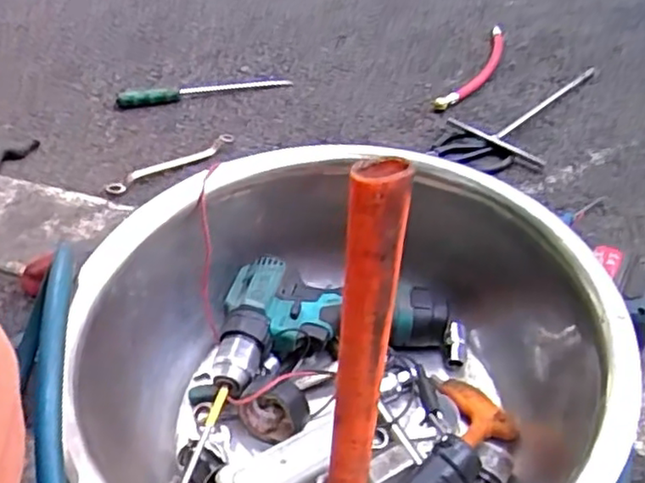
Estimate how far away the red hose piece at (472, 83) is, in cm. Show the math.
Edge pixels: (502, 31), (437, 111)
Physical size across the line of sight ≈ 16.8 cm
Size in pixels = √((502 - 437)² + (111 - 31)²) = 103 px
Focal length ≈ 670 px
Distance = focal length × physical size / size in pixels = 670 × 16.8 / 103 = 109.3 cm
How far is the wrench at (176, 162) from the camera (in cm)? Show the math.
Edge pixels: (105, 192), (234, 138)
Physical size across the line of sight ≈ 18.8 cm
Size in pixels = √((234 - 105)² + (192 - 138)²) = 140 px
Distance = focal length × physical size / size in pixels = 670 × 18.8 / 140 = 90.0 cm
